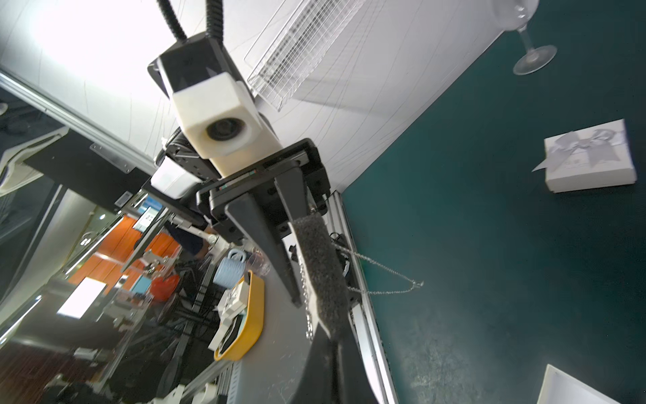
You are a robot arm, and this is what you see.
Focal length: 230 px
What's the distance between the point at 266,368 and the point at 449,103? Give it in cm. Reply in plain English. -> From the point at 266,368 to the point at 449,103 it is 78.7 centimeters.
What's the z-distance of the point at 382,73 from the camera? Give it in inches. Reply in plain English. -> The point at 382,73 appears at a camera distance of 24.4 inches.
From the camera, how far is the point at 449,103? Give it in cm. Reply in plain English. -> In camera coordinates, the point at 449,103 has a depth of 61.0 centimeters.
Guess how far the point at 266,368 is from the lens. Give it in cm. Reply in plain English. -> Relative to the camera, the point at 266,368 sits at a depth of 55.3 centimeters.
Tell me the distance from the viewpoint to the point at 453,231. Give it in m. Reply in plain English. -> Relative to the camera, the point at 453,231 sits at a depth of 0.404 meters.
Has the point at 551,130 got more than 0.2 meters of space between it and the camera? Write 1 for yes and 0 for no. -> 1
